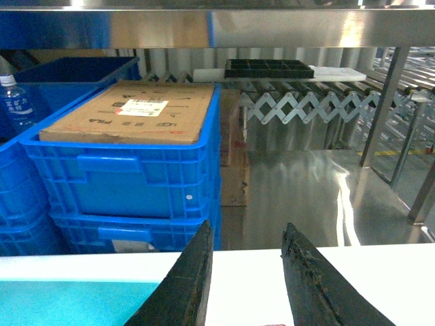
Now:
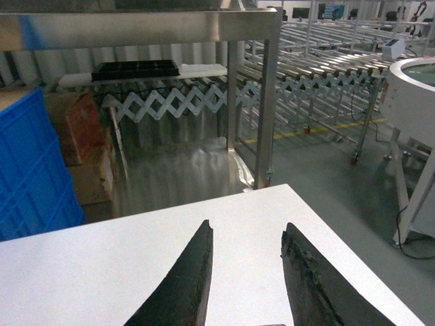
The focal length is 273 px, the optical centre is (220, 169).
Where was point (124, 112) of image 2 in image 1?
[254, 112]
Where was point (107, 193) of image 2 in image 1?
[245, 198]
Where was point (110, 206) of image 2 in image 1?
[243, 211]
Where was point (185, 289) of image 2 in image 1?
on the gripper
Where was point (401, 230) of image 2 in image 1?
out of view
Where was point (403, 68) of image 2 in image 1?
out of view
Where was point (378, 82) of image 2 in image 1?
out of view
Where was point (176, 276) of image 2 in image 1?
on the gripper
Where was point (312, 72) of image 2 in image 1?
out of view
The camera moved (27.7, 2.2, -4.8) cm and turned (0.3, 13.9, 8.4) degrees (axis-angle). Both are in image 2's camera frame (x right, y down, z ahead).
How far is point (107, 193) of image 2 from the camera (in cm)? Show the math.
In image 1: (245, 198)
Lens distortion: small
Corrected for the turn = (245, 198) rotated by (-0.3, -13.9, -8.4) degrees = (183, 201)
Shift in x = 183 − 107 = 76 px
Pixels from centre = 183 − 220 = -37 px
Depth = (focal length × move right − pixels from centre × move ahead) / shift = (273 × 27.7 − (-37) × (-4.8)) / 76 = (7562.1 − 177.6) / 76 = 7384.5 / 76 = 97.2 cm
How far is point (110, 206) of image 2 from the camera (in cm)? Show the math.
In image 1: (243, 211)
Lens distortion: small
Corrected for the turn = (243, 211) rotated by (-0.3, -13.9, -8.4) degrees = (183, 214)
Shift in x = 183 − 110 = 73 px
Pixels from centre = 183 − 220 = -37 px
Depth = (focal length × move right − pixels from centre × move ahead) / shift = (273 × 27.7 − (-37) × (-4.8)) / 73 = (7562.1 − 177.6) / 73 = 7384.5 / 73 = 101.2 cm
